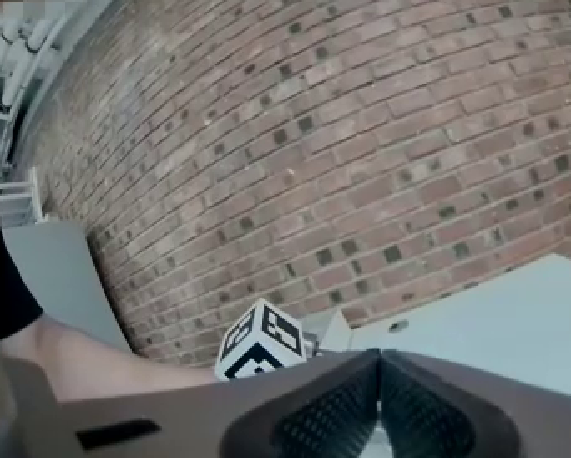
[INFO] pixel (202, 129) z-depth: 803 millimeters
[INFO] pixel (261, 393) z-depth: 74 millimeters
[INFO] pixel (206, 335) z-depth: 931 millimeters
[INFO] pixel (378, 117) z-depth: 574 millimeters
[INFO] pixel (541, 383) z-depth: 186 millimeters
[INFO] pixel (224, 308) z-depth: 867 millimeters
